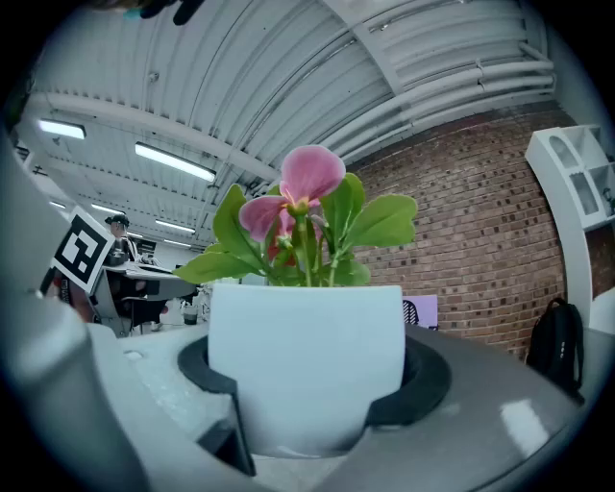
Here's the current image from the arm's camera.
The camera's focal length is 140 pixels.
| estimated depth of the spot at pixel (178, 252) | 4029 millimeters. |
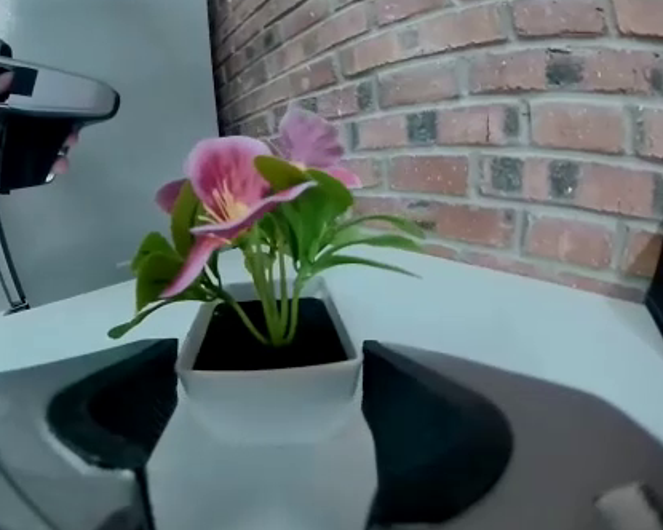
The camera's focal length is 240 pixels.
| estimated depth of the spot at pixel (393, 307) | 256 millimeters. |
